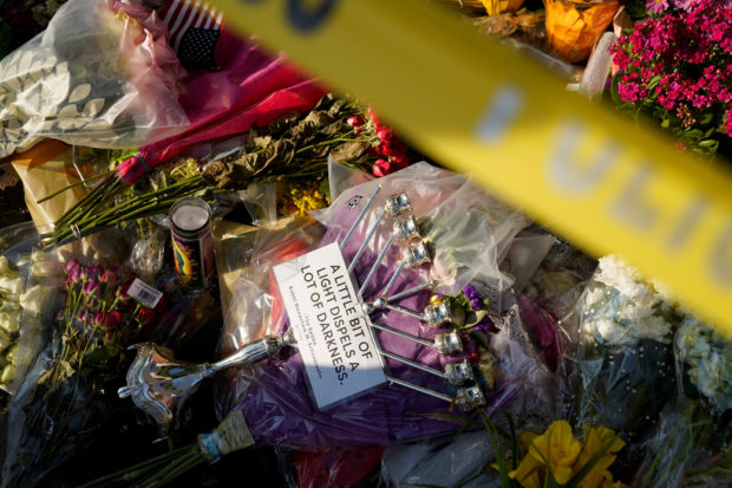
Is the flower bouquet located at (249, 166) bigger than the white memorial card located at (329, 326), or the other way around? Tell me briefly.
The flower bouquet, in real size.
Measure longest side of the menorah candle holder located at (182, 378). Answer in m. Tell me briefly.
I'd guess 0.43 meters.
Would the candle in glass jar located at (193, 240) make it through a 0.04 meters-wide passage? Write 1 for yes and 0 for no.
0
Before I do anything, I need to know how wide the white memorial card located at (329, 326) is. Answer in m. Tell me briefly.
Around 0.09 meters across.
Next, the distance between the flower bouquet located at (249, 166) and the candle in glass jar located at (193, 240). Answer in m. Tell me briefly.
Estimated: 0.13 meters.
